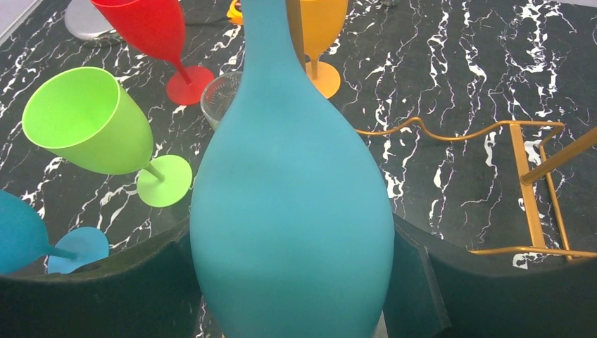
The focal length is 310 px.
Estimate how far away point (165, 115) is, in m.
0.448
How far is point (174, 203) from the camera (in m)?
0.390
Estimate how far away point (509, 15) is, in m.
0.481
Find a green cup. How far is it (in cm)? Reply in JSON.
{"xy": [86, 122], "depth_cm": 30.0}
